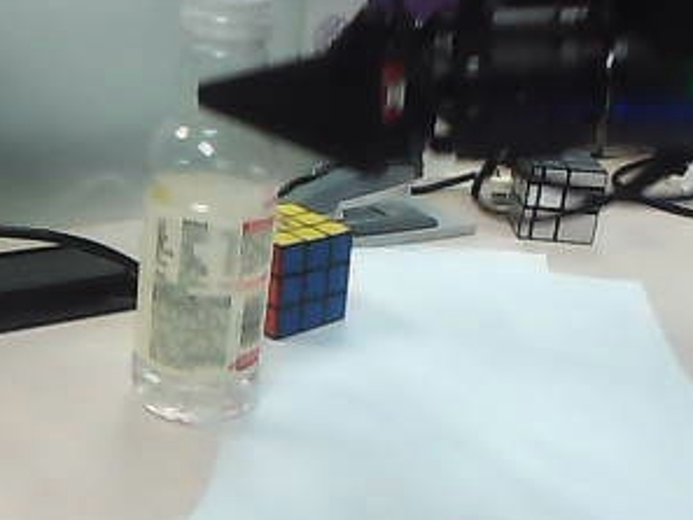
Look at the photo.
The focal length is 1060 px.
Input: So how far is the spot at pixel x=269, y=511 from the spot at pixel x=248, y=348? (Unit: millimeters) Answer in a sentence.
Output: A straight line from the spot at pixel x=269, y=511 to the spot at pixel x=248, y=348 would be 88 millimeters long.
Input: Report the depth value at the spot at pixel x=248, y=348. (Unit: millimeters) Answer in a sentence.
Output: From the viewpoint of this photo, the spot at pixel x=248, y=348 is 500 millimeters away.
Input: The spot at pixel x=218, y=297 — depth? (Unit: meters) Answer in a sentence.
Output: The range from the camera to the spot at pixel x=218, y=297 is 0.479 meters.
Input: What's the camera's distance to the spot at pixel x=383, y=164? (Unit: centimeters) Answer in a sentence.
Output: The distance between the lens and the spot at pixel x=383, y=164 is 39.2 centimeters.
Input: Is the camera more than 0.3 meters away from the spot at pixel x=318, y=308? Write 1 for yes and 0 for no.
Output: 1
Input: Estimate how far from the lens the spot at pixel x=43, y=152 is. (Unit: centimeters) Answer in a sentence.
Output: The distance between the lens and the spot at pixel x=43, y=152 is 71.0 centimeters.
